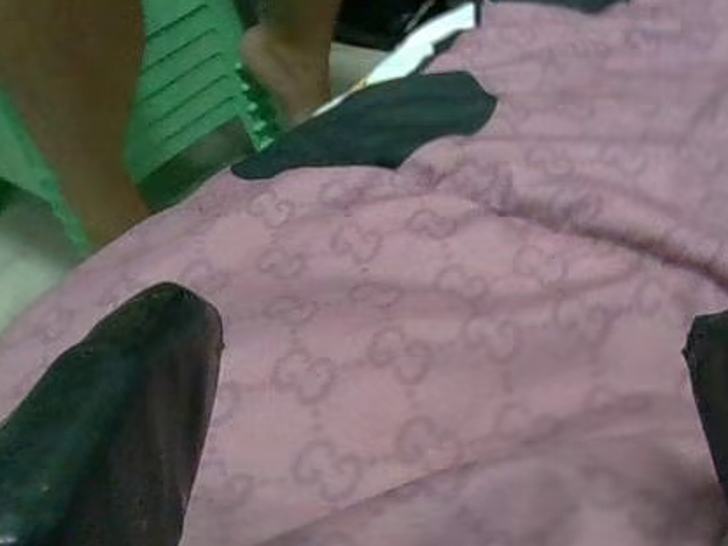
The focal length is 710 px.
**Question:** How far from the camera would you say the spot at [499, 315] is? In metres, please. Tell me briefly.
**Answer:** About 0.176 m.

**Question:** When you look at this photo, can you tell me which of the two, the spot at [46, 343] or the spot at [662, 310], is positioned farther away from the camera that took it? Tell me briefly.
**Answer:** The spot at [46, 343] is further away.

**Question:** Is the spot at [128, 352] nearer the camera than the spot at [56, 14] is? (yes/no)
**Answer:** yes

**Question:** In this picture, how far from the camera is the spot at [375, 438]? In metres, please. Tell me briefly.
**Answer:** About 0.151 m.

